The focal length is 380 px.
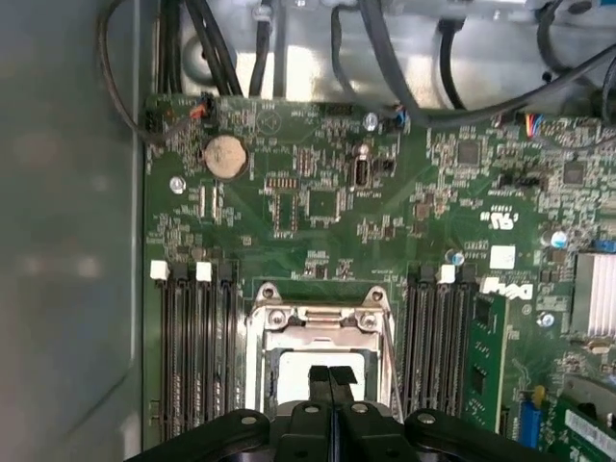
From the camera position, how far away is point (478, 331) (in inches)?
7.43

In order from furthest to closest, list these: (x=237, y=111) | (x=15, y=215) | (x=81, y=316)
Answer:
(x=237, y=111) → (x=81, y=316) → (x=15, y=215)

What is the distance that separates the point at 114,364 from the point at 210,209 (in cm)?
8.3

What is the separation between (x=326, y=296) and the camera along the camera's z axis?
0.650 ft

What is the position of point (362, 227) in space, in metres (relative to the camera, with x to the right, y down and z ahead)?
(0.029, -0.005, 0.197)

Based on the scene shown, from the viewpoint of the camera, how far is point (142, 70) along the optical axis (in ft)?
0.60

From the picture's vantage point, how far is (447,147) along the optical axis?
0.644 ft

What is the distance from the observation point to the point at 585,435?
6.61 inches

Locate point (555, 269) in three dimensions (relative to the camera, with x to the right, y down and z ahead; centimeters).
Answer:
(13.5, 1.8, 20.4)

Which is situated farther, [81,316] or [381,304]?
[381,304]

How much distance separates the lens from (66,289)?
12.9cm

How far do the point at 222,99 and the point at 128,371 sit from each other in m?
0.14

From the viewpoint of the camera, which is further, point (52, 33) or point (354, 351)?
point (354, 351)

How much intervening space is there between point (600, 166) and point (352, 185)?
0.13 metres

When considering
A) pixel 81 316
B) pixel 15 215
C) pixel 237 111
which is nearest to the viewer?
pixel 15 215

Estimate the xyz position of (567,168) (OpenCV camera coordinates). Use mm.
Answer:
(138, -36, 200)

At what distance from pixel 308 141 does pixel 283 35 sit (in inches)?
2.42

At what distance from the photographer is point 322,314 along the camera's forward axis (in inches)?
7.60

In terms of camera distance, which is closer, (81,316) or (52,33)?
(52,33)

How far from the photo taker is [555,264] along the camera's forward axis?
204 mm

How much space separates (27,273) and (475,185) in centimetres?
19.5

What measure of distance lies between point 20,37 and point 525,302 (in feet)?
0.78

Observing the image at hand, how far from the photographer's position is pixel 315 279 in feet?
0.65
